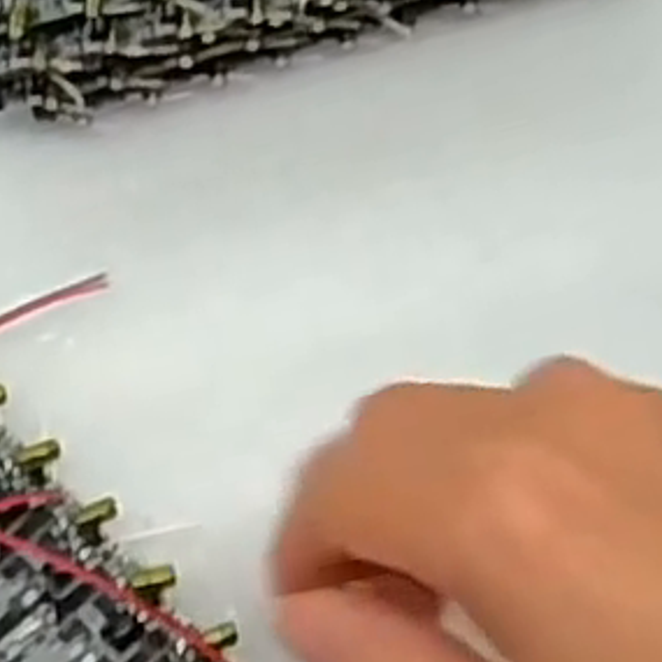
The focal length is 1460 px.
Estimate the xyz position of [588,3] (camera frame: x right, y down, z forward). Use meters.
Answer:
(0.061, -0.078, 0.347)

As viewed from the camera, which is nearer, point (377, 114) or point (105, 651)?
point (105, 651)

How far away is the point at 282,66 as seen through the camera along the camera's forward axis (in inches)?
12.90

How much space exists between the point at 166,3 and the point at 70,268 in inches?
2.32

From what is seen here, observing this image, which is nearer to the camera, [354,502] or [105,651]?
[354,502]

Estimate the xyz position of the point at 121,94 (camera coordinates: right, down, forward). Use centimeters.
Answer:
(-4.6, -5.2, 31.3)

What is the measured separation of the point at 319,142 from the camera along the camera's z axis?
0.320m

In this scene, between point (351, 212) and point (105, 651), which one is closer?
point (105, 651)

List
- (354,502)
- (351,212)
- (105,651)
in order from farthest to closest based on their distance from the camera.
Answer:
(351,212), (105,651), (354,502)

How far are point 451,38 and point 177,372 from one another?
10.6 centimetres

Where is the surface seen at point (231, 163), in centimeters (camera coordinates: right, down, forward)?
(-2.2, -3.6, 31.4)

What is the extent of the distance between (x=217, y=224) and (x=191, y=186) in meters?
0.011

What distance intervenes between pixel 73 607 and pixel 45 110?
108 mm

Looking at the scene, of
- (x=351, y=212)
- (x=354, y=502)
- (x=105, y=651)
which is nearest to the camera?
(x=354, y=502)

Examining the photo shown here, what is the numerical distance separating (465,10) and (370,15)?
2.5 centimetres

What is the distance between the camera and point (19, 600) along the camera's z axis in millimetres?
269

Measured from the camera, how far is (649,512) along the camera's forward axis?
20.2cm

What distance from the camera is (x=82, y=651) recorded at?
0.266 m

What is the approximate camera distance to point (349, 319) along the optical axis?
30.2 centimetres

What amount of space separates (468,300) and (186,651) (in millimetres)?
94

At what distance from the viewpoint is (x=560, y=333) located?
310 mm

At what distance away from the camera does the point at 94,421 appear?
11.21 inches

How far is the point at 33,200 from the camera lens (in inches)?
12.02
